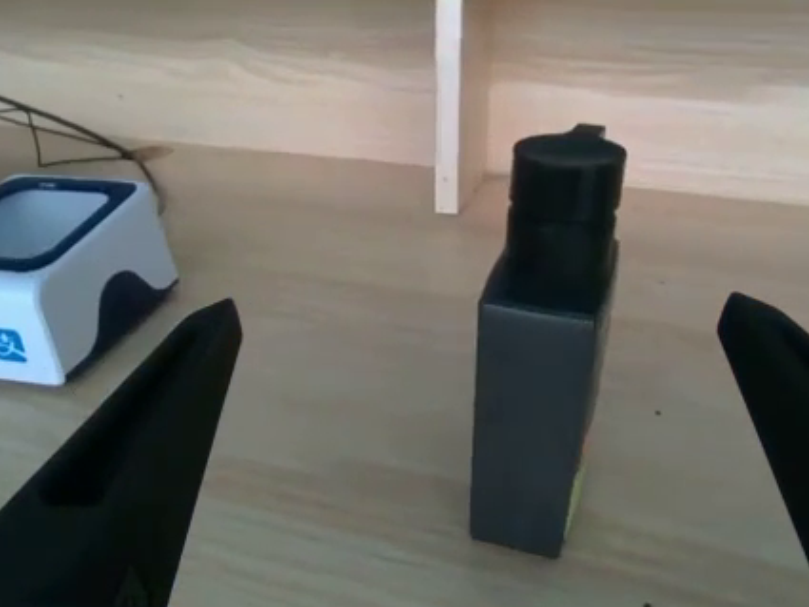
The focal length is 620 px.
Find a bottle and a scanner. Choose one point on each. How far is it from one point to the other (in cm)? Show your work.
Bottle: pixel (549, 423), depth ≈ 20.0 cm
Scanner: pixel (14, 299), depth ≈ 29.2 cm
Offset in the image plane ≈ 24.1 cm
Depth offset = 29.2 - 20.0 = 9.2 cm
Distance = √(offset in the image plane² + depth offset²) = √(24.1² + 9.2²) = 25.8 cm
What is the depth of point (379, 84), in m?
0.549
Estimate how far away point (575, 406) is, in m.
0.192
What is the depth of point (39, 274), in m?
0.296
